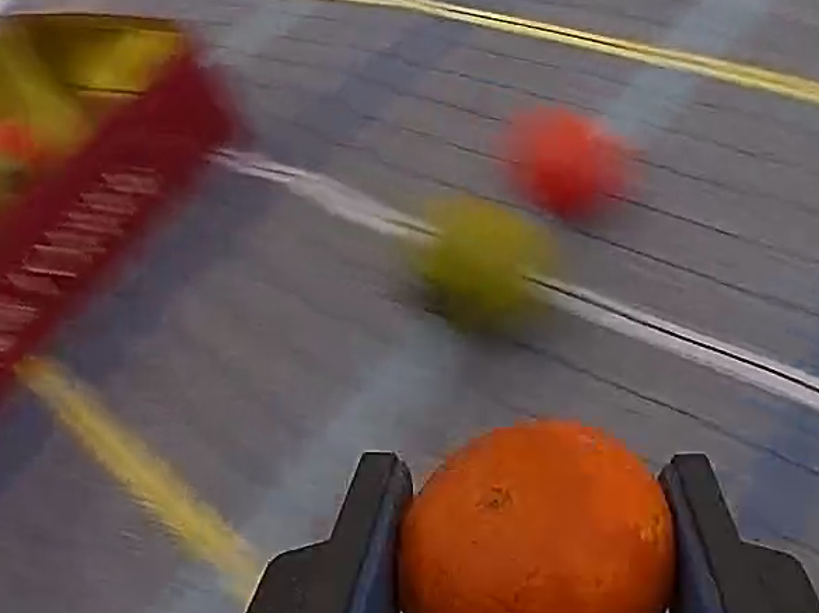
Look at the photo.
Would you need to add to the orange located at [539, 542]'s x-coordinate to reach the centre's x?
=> No
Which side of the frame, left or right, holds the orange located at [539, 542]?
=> Right
